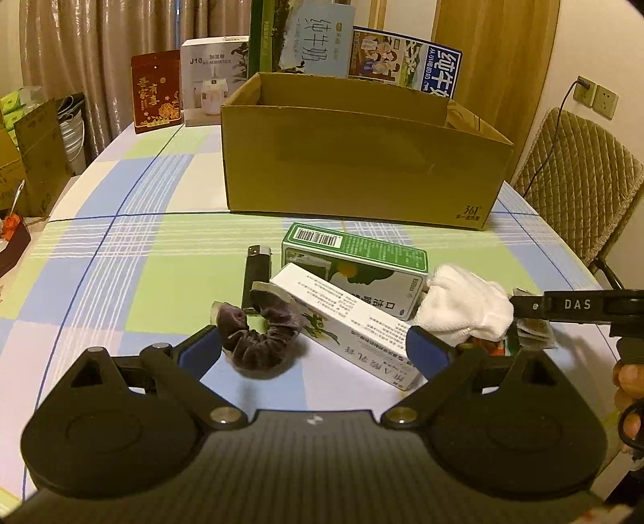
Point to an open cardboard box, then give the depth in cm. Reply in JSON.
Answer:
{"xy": [362, 161], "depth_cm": 30.5}

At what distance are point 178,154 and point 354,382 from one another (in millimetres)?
453

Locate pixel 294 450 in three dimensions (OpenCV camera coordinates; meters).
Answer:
(-0.004, 0.038, 0.050)

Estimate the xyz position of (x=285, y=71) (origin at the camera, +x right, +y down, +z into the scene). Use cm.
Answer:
(-5.8, -37.0, 52.3)

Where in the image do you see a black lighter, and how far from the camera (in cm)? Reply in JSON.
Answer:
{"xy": [255, 270], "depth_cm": 27.4}

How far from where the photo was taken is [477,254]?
13.23 inches

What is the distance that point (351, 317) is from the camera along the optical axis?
0.203 meters

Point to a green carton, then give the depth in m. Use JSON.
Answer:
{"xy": [354, 262], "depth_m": 0.227}

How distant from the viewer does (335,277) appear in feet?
0.785

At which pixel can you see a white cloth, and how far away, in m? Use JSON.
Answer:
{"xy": [462, 306], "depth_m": 0.207}

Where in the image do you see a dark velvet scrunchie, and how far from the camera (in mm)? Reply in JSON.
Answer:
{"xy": [257, 334], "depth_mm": 197}

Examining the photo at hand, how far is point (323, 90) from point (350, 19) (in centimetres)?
21.2

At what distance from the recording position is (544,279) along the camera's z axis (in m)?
0.310

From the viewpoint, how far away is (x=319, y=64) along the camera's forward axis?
524 mm

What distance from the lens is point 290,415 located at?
61mm

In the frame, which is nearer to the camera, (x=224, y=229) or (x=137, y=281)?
(x=137, y=281)

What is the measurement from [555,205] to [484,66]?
48.3cm

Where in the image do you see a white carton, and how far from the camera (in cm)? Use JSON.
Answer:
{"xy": [350, 318], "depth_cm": 20.3}

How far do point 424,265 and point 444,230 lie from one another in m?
0.165

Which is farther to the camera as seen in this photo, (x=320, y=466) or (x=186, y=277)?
(x=186, y=277)

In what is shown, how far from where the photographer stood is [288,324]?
0.644 feet

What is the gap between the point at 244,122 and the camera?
27.4 centimetres

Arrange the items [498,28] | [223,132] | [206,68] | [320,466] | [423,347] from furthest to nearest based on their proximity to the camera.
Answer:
1. [498,28]
2. [206,68]
3. [223,132]
4. [423,347]
5. [320,466]
